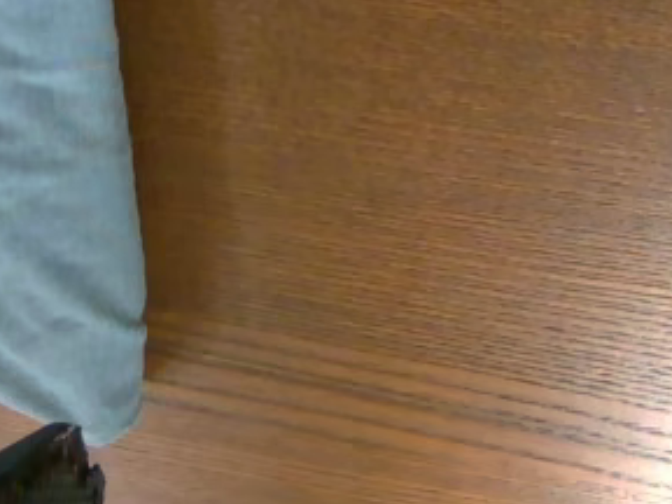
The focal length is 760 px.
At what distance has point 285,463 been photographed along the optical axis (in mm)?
264

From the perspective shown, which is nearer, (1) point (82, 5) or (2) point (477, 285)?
(1) point (82, 5)

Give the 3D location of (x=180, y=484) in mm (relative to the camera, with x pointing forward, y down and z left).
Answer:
(280, 81, 53)

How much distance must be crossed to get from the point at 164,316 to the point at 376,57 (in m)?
0.11

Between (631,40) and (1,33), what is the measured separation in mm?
160

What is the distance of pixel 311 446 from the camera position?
0.849 feet

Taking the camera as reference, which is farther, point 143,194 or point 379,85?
point 143,194

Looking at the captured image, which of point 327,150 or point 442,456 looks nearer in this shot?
point 327,150

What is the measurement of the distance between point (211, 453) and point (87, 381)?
5.4 centimetres

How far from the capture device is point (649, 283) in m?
0.20

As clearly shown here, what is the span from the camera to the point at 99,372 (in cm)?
23.7

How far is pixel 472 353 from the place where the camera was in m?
0.23

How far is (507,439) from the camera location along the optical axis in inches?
9.40

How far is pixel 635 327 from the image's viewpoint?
8.32 inches

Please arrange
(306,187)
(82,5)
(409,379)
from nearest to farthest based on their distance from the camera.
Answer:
1. (82,5)
2. (306,187)
3. (409,379)

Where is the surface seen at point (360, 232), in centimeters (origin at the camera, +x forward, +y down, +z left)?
(21.9, -0.6, -0.8)

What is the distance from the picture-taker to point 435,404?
23.9cm

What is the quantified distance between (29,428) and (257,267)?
11.5 centimetres

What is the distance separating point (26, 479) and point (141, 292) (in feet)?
0.48

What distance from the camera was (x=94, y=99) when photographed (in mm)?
202

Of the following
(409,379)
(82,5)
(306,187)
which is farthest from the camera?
(409,379)

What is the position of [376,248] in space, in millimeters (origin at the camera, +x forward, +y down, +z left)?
(220, -1, -12)

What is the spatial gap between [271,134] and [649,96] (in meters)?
0.10
